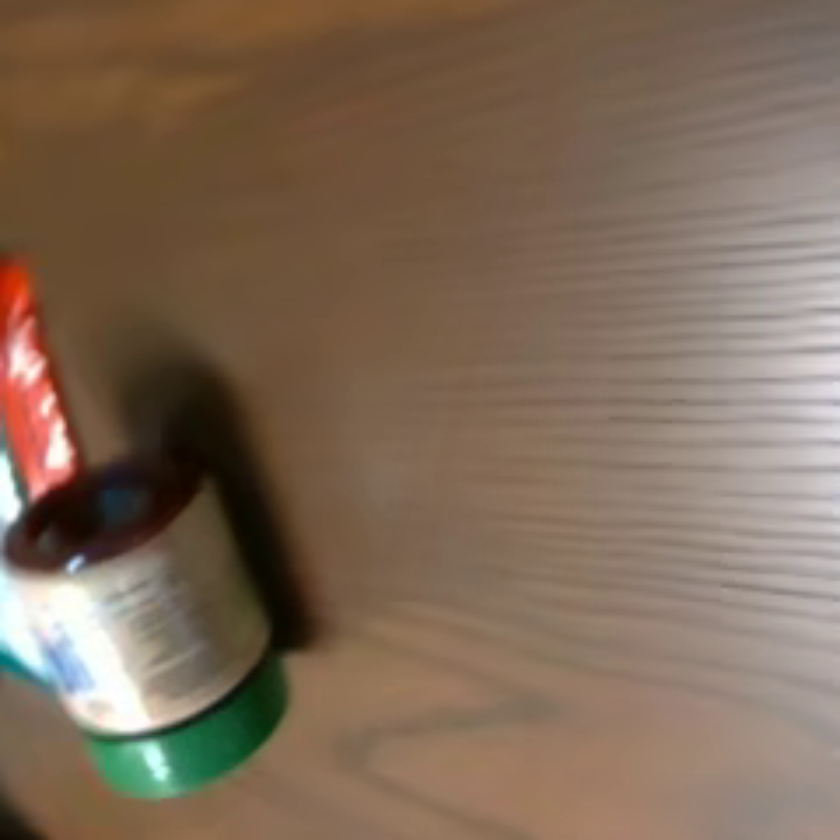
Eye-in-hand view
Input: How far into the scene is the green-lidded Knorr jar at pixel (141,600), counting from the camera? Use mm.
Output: 324 millimeters from the camera.
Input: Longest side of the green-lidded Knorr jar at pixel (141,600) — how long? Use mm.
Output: Looks like 100 millimeters.
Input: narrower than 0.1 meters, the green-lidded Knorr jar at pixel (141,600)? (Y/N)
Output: Y
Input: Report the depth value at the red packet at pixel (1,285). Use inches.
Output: 14.9 inches, roughly.
